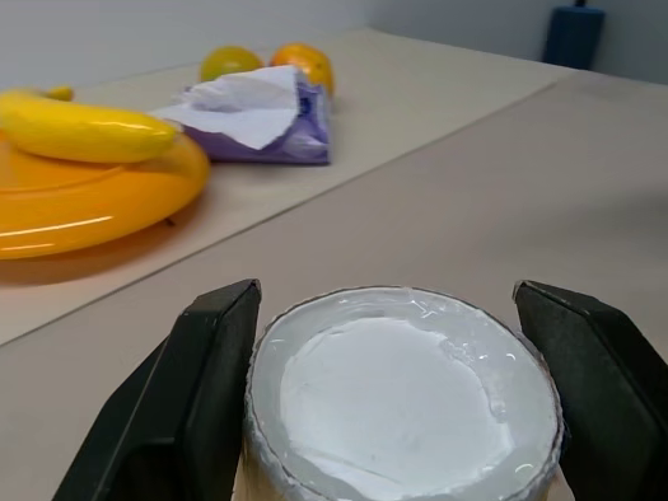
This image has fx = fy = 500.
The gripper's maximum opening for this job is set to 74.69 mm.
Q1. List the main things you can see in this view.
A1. Banana, orange plate, tissue pack, round fruits, white-topped round object, black gripper fingers

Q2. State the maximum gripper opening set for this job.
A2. The maximum gripper opening is set to 74.69 mm.

Q3. From the viewpoint of this shot, is the point at (402, 403) under 10 cm away? Return JSON.
A3. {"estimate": true}

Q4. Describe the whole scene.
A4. Two black gripper fingers are on either side of a round object with a white top, above a pale tabletop. Behind it are a yellow banana on an orange dish, a purple and white tissue pack, and two round yellow-orange fruits. A dark blue object stands in the far background.

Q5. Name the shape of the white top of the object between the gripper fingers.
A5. Round

Q6. Less than 17 cm from the camera: is that where the point at (417, 309) is? Return JSON.
A6. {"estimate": true}

